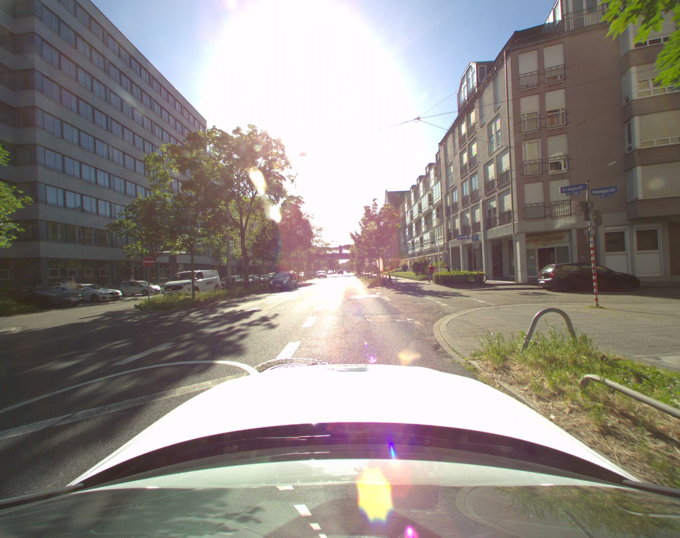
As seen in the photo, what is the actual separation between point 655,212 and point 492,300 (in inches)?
494

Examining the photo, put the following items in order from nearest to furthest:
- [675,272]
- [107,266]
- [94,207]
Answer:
1. [675,272]
2. [94,207]
3. [107,266]

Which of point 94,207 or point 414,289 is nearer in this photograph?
point 414,289

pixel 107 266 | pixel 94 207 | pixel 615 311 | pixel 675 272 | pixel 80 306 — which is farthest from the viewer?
pixel 107 266

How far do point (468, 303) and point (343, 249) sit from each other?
67.4m

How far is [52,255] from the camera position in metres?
26.4

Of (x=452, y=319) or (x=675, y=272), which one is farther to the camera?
(x=675, y=272)

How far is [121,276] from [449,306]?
4242cm

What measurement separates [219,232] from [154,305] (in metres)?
5.63

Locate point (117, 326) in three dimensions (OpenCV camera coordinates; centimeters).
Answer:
(-759, 195, 850)

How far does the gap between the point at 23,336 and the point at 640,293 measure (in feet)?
74.7

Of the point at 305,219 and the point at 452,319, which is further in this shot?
the point at 305,219

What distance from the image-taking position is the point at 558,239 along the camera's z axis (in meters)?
16.7

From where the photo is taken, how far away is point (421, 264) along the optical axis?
27.4m

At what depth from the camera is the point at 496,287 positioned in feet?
50.8

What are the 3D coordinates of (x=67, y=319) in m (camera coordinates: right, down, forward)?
(-11.78, 2.17, 10.79)

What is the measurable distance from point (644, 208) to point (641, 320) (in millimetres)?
14037

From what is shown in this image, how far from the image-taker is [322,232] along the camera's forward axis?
220 ft

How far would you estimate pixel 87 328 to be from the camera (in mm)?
8402

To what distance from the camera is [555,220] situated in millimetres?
16100

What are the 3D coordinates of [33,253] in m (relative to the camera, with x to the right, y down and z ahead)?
(-31.12, -1.39, 25.41)

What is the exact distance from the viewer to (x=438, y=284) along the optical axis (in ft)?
62.3

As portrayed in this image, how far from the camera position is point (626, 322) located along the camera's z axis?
5529mm
